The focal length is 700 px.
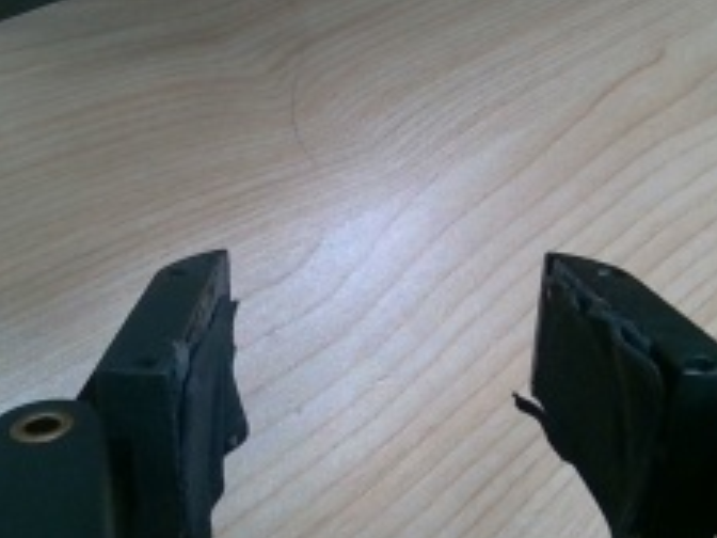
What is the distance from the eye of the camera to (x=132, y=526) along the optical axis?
0.074m

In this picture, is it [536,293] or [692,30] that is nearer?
[536,293]

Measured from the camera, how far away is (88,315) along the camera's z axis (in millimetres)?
139

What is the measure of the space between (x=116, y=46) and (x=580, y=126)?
0.445ft

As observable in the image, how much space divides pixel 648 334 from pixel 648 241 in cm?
13.8

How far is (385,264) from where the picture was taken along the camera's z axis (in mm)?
170

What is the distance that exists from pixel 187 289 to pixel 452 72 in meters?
0.143

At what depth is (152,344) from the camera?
0.076 metres

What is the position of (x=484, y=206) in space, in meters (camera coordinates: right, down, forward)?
(0.033, -0.016, 0.188)

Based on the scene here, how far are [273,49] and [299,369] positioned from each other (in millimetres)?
91

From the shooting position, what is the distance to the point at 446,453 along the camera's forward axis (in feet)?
0.499

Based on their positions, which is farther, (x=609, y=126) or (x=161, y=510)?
(x=609, y=126)

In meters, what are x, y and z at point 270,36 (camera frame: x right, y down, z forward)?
(-0.024, -0.064, 0.191)

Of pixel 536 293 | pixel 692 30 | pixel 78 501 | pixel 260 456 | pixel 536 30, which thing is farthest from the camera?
pixel 692 30

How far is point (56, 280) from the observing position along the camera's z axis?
140mm

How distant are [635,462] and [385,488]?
7.8 centimetres

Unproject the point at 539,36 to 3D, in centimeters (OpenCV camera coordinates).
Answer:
(5.8, -7.4, 22.9)

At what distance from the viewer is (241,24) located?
0.190 m

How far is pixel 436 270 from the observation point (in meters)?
0.174

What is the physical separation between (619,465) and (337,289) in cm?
9.2

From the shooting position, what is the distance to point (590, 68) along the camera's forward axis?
230 mm

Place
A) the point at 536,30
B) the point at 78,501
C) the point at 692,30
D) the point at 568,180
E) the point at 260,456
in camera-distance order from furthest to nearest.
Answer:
the point at 692,30 → the point at 536,30 → the point at 568,180 → the point at 260,456 → the point at 78,501
